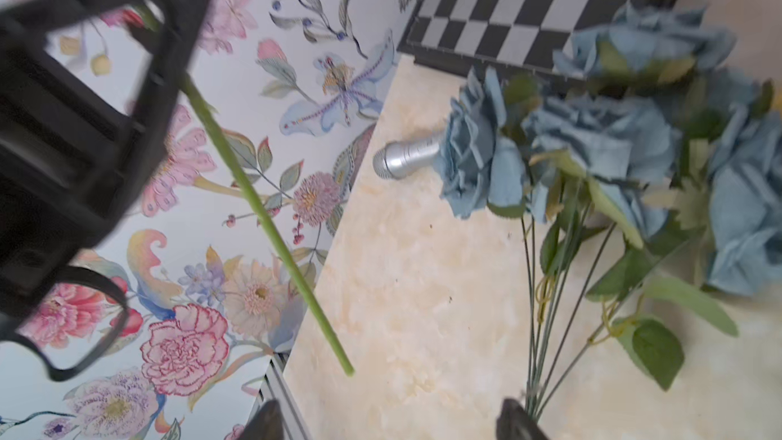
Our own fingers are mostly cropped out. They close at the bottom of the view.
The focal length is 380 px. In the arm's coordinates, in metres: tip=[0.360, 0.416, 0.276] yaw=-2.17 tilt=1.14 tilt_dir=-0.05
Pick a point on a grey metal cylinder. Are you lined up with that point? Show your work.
Grey metal cylinder: at (404, 158)
Going straight down, the gripper lands at: (680, 411)
Offset right in the image ≈ -0.213 m
Offset up in the image ≈ 0.262 m
Image right, in the arm's axes = (cos(yaw), sin(yaw)) = (cos(-2.17), sin(-2.17)) = (-0.564, -0.826)
Image up, in the arm's axes = (-sin(yaw), cos(yaw)) = (0.826, -0.564)
Move = offset right × image right + offset up × image up = -0.213 × (-0.564, -0.826) + 0.262 × (0.826, -0.564) = (0.337, 0.028) m
Target = tip + move = (0.360, 0.416) + (0.337, 0.028) = (0.697, 0.444) m
Distance to move = √(0.337² + 0.028²) = 0.338 m
Lined up (within 0.02 m)? 0.338 ≥ 0.02, so no
